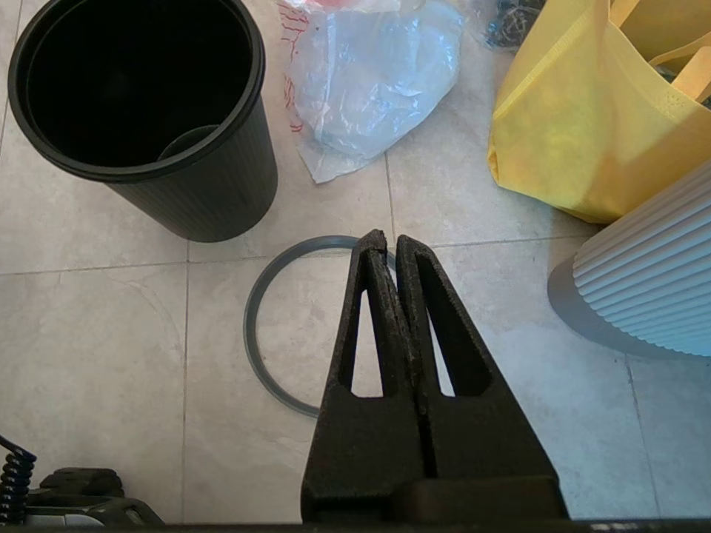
Point <97, 386> is further than point <594, 51> by how much? Reply in plain English. -> It's 14.8 centimeters farther away.
Point <580, 467> is how far from the camera? Reply in plain English. -> It's about 61.2 centimeters away.
the depth at point <24, 307>? Reply in plain English. -> It's roughly 66.5 centimeters from the lens.
Along the viewing direction, how far away is point <170, 286>? Reply in plain English. -> About 67.2 centimeters.
